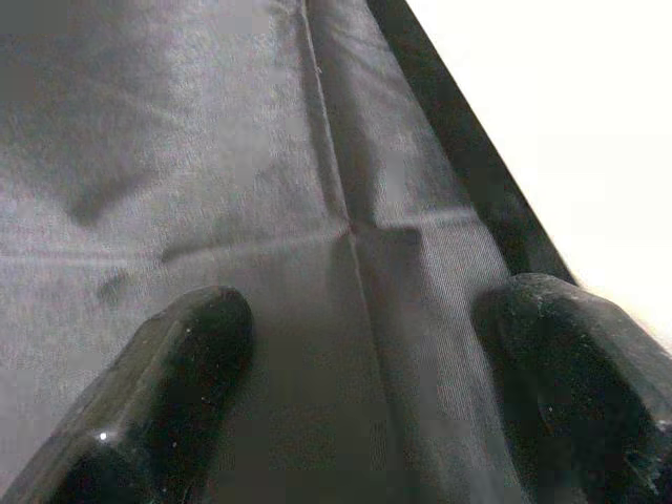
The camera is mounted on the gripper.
Question: What depth does the camera see pixel x=278, y=250 at?
Answer: approximately 0.120 m

Question: What depth does the camera see pixel x=43, y=228 at?
Answer: approximately 0.117 m

Question: What depth does the camera see pixel x=200, y=308 at?
Answer: approximately 0.080 m

Question: What depth does the camera see pixel x=145, y=380 at?
Answer: approximately 0.062 m

